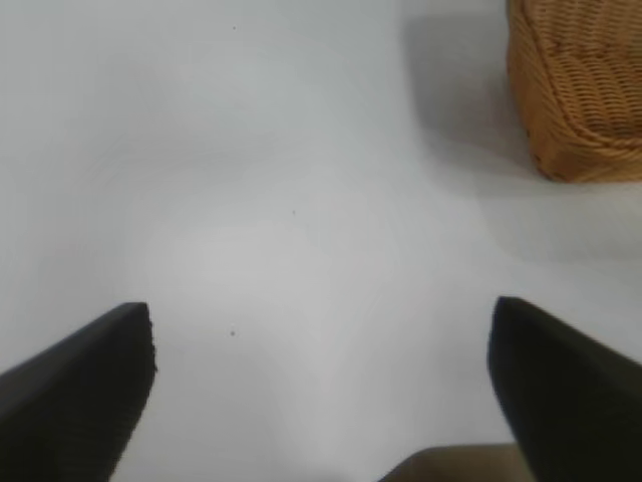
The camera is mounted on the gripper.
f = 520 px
What's farther from the viewpoint: pixel (544, 399) or pixel (258, 271)?

Between pixel (544, 399) and pixel (258, 271), the object deeper in the scene is pixel (258, 271).

What's the depth of pixel (32, 106) in this frame? Roughly is fine.

The distance from the camera to pixel (32, 106) is 17 in.

Please tell me the depth of pixel (23, 183) as seen from the camera. Roughly is fine.

The depth of pixel (23, 183) is 16 in.

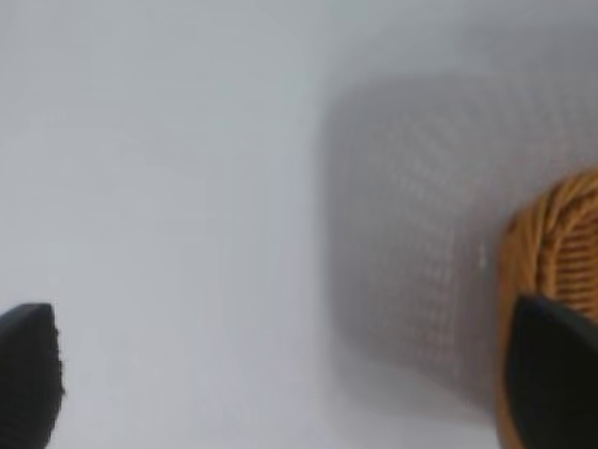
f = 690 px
What's the depth of pixel (311, 98) in this frame? Roughly is fine.

The distance from the camera to pixel (311, 98) is 13 in.

Please tell me the depth of pixel (204, 345) as seen from the camera. Roughly is fine.

The depth of pixel (204, 345) is 13 in.

